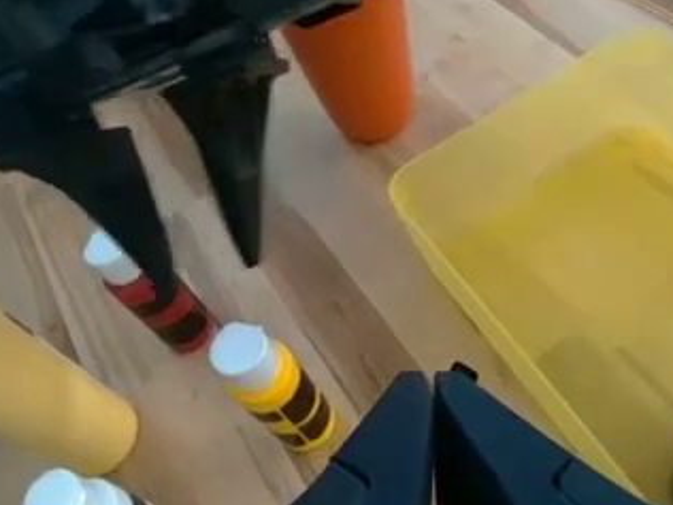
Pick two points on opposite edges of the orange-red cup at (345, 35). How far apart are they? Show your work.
Real size ≈ 7.2 cm
Edge pixels: (287, 42), (406, 28)
Apparent size = √((406 − 287)² + (42 − 28)²) = 120 px
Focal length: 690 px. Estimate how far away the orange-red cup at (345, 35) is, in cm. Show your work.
Depth = focal length × real size ÷ apparent size = 690 × 7.2 ÷ 120 = 41.4 cm
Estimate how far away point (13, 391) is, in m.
0.322
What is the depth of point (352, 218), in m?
0.461
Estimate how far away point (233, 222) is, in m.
0.260
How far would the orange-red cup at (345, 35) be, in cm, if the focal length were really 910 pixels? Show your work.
Depth = focal length × real size ÷ apparent size = 910 × 7.2 ÷ 120 = 54.6 cm
